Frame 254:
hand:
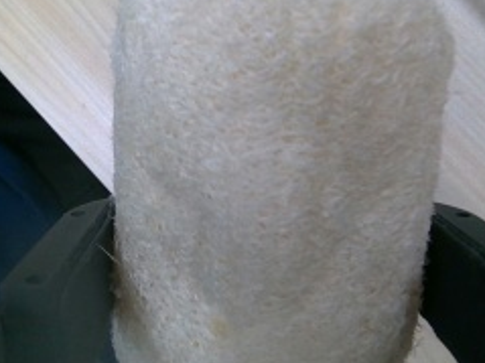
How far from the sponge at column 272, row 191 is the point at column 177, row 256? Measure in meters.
0.020 meters
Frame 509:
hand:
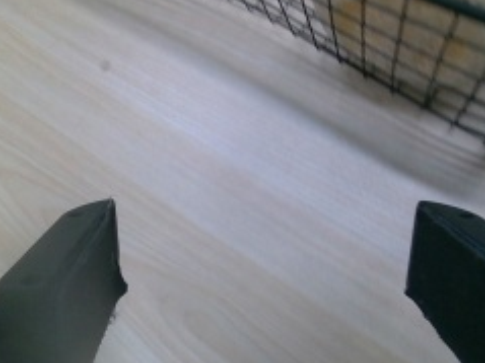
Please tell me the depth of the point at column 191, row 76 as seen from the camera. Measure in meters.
0.215 meters
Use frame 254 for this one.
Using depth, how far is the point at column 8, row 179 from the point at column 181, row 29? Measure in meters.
0.294 meters
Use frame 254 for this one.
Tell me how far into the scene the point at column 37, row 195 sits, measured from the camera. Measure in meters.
0.308 meters
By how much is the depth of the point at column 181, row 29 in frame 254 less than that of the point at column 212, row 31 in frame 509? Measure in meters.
0.155 meters
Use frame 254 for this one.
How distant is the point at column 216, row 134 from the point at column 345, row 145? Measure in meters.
0.019 meters
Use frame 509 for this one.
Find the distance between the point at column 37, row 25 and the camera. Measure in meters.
0.252 meters
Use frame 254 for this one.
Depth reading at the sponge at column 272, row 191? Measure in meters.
0.066 meters
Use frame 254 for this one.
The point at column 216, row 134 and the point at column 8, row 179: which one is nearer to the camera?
the point at column 216, row 134
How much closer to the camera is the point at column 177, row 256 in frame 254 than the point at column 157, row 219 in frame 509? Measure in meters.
0.129 meters
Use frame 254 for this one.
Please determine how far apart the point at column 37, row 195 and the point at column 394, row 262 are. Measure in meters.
0.289 meters
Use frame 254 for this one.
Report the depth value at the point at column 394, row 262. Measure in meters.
0.076 meters
